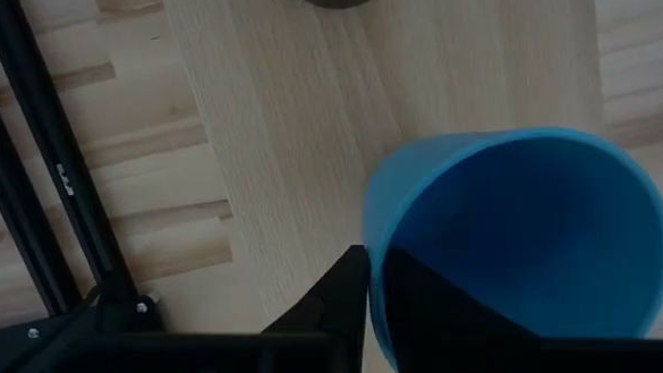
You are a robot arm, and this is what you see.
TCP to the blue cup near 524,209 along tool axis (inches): 1.3
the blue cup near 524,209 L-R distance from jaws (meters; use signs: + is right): 0.058
